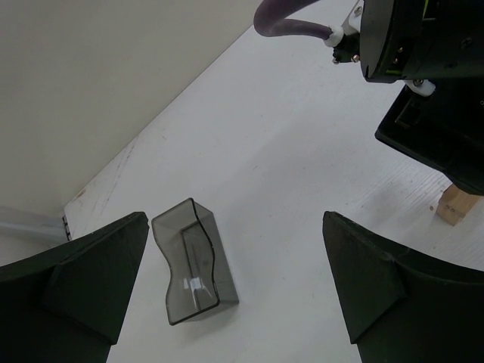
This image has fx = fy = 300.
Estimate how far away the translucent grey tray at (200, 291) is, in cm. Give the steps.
True span: about 16.8 cm
Opposite edges: (173, 208), (205, 317)
Span in pixels = sqrt((205 - 173)^2 + (317 - 208)^2) = 114 px
Distance = focal length * true span / span in pixels = 300 * 16.8 / 114 = 44.2 cm
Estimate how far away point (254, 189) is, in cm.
47.2
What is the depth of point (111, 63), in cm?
51.1
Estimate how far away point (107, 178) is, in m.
0.641
